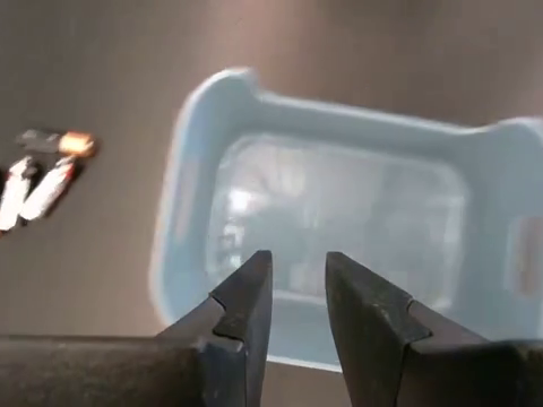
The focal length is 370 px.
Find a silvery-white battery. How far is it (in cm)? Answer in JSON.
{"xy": [57, 179], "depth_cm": 25.2}
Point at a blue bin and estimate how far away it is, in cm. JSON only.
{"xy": [303, 179], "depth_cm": 26.3}
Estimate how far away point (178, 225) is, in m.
0.20
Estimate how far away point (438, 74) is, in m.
0.28
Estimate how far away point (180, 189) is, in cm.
19.2
